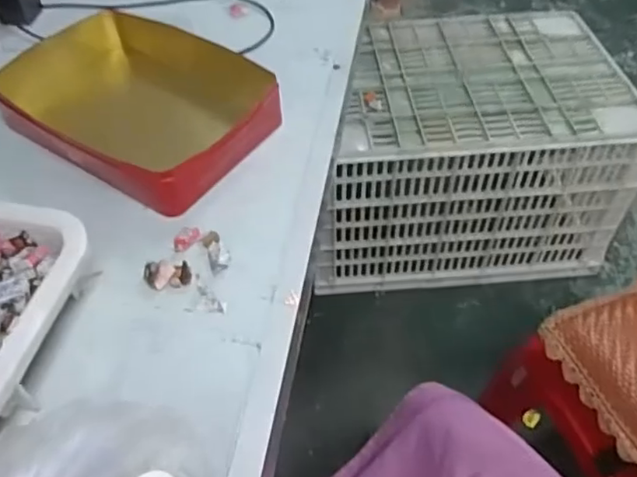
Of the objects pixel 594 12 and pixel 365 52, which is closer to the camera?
pixel 365 52

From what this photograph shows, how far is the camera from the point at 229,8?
0.85 m

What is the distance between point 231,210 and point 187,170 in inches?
2.39

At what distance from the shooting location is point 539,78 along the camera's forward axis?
1123 millimetres

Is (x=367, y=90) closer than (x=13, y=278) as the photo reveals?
No

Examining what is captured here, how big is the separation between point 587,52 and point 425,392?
3.003 feet

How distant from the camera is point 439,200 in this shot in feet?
3.63

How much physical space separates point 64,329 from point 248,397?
17.6 cm

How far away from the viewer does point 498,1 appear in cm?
216.2

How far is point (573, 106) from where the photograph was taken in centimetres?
106.5

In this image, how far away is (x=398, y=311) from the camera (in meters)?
1.22

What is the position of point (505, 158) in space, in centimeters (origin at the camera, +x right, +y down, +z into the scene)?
(34.3, -14.9, 103.1)

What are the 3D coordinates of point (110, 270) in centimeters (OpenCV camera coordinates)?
(-20.1, 3.1, 54.3)

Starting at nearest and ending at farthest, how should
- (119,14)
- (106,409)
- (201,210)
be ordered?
1. (106,409)
2. (201,210)
3. (119,14)

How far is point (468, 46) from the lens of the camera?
1200mm

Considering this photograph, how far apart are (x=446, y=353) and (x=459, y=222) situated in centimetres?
26.8

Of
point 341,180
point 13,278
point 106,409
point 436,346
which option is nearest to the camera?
point 106,409

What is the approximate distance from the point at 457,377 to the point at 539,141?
0.47 m

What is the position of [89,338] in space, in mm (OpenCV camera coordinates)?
(-199, 86, 492)

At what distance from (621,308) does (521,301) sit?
62.0 centimetres

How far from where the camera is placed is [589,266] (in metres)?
1.30

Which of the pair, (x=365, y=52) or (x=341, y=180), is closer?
(x=341, y=180)

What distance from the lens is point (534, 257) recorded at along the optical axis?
4.146ft
